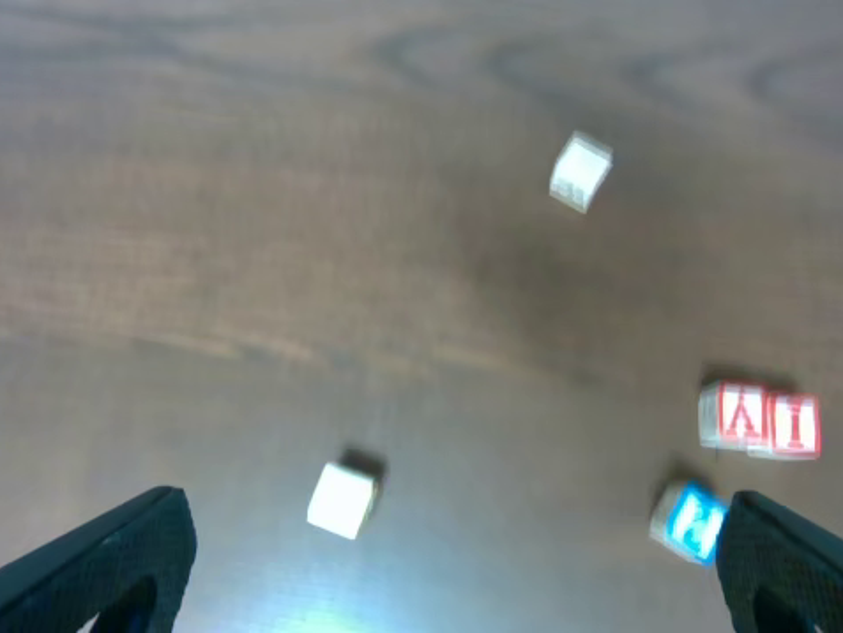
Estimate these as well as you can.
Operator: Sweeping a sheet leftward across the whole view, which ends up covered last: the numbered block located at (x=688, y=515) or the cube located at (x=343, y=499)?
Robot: the cube
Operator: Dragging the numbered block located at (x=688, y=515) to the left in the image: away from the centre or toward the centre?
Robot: toward the centre
